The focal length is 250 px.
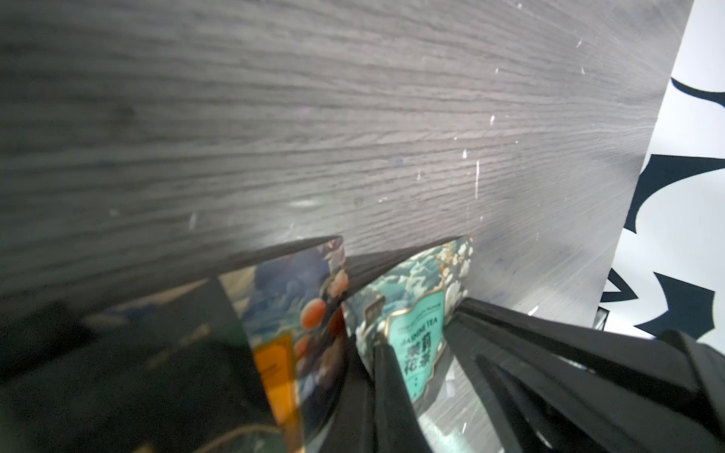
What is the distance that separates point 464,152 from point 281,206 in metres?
0.076

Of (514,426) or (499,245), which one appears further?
(499,245)

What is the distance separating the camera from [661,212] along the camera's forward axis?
0.384 meters

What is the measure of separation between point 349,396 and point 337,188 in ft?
0.177

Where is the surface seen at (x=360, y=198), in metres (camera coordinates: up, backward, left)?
(0.006, -0.078, 0.002)

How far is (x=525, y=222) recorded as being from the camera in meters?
0.155

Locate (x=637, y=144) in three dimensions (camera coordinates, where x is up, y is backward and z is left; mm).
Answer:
(81, -291, -312)

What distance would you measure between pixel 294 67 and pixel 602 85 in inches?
8.68

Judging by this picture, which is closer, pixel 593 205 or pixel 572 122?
pixel 572 122

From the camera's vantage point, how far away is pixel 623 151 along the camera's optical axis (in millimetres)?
261

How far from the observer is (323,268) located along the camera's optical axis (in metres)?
0.072

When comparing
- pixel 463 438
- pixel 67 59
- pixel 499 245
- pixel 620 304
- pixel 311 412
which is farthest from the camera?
pixel 620 304

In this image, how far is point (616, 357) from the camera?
0.086 metres

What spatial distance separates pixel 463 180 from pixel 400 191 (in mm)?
35

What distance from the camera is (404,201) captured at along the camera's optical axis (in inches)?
3.52

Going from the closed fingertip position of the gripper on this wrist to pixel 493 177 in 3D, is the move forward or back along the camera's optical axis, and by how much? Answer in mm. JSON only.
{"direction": "forward", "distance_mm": 25}

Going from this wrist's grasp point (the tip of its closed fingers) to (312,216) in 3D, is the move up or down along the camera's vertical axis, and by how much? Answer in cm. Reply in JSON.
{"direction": "up", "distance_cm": 5.1}

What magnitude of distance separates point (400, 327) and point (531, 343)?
0.052 m

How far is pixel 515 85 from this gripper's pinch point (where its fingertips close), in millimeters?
125

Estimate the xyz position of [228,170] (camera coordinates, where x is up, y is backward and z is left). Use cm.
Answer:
(1.0, -5.5, 3.0)

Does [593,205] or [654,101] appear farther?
[654,101]

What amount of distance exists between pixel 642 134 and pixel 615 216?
0.093 meters

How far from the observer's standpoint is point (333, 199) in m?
0.073

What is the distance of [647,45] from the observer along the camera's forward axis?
215 millimetres

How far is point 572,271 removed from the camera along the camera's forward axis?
0.847 feet

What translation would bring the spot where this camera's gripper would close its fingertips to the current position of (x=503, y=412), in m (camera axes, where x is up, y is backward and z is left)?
(-0.022, -0.007, -0.055)

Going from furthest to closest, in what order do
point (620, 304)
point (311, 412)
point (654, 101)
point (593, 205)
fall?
point (620, 304) > point (654, 101) > point (593, 205) > point (311, 412)
